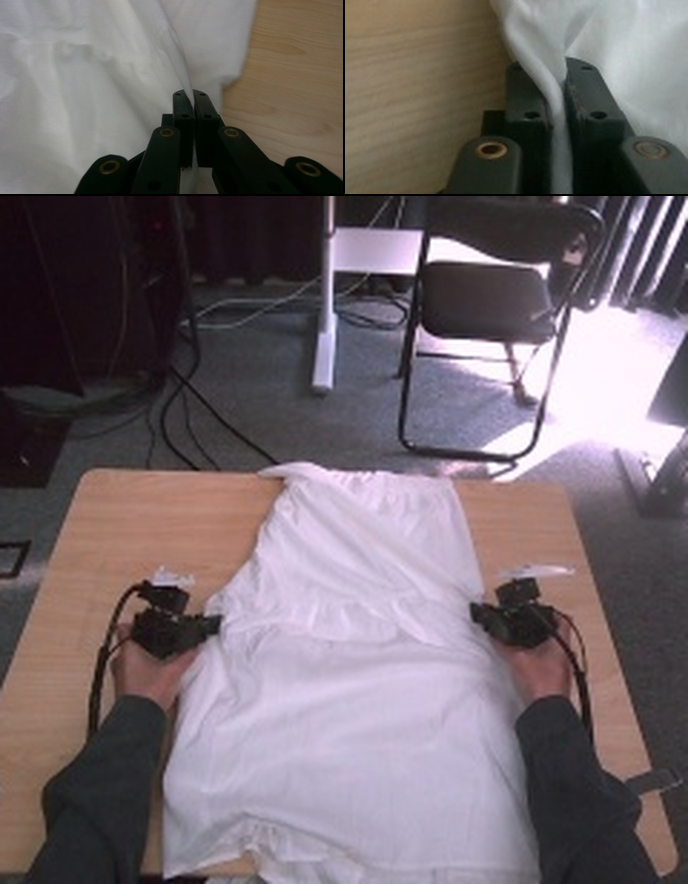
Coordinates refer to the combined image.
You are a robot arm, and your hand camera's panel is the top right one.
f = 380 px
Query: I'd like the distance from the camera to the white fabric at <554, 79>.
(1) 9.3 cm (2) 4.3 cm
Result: (1) 9.3 cm
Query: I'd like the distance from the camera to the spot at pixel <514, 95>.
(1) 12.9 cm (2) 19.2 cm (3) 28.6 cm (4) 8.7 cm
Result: (4) 8.7 cm
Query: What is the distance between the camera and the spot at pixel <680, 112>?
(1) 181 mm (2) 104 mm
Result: (2) 104 mm
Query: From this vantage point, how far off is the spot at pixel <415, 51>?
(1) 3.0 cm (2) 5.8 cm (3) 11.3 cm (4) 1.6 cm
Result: (3) 11.3 cm
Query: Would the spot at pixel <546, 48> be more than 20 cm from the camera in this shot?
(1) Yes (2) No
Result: (2) No
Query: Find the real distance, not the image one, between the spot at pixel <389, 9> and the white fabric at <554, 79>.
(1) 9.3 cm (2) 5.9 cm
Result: (2) 5.9 cm
